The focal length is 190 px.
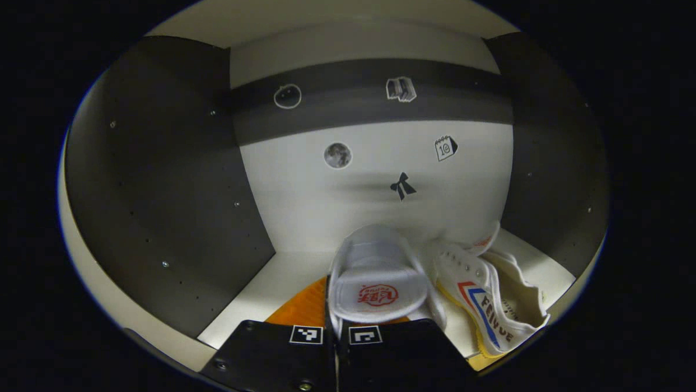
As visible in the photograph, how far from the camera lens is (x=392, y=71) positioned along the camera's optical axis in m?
0.23

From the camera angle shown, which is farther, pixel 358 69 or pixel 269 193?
pixel 269 193

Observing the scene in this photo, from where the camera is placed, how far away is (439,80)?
0.23m

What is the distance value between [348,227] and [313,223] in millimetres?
68

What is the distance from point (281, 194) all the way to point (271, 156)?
0.08 m

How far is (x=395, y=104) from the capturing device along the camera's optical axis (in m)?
0.25

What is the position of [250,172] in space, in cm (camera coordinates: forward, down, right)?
(30.0, -4.9, -17.5)

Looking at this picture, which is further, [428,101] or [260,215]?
[260,215]

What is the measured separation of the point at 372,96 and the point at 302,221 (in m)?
0.28

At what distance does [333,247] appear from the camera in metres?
0.36

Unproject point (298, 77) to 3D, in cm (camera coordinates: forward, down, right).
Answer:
(23.6, -21.6, -7.7)

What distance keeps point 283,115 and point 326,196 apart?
0.17 m

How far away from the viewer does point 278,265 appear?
31.0 centimetres

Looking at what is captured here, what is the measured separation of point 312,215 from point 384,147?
0.18 meters

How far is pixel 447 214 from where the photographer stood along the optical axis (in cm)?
32.1

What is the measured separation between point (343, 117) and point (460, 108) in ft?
0.68

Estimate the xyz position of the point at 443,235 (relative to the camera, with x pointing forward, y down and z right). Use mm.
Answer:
(337, 92, 195)

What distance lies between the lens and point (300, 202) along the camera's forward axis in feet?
1.07

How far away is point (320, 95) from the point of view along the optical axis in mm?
250

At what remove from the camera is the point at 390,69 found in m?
0.23
